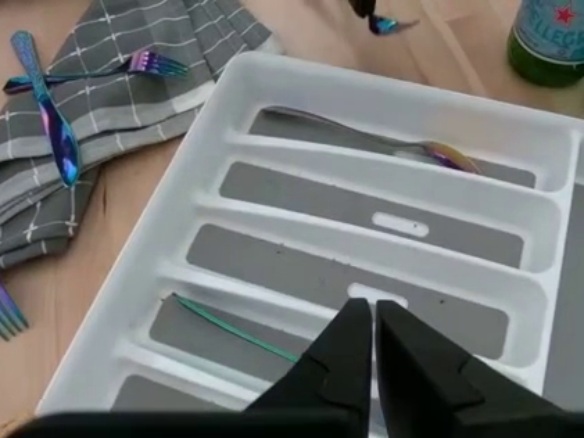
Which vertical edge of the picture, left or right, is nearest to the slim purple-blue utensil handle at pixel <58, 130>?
left
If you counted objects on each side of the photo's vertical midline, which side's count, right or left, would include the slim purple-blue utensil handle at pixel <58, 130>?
left
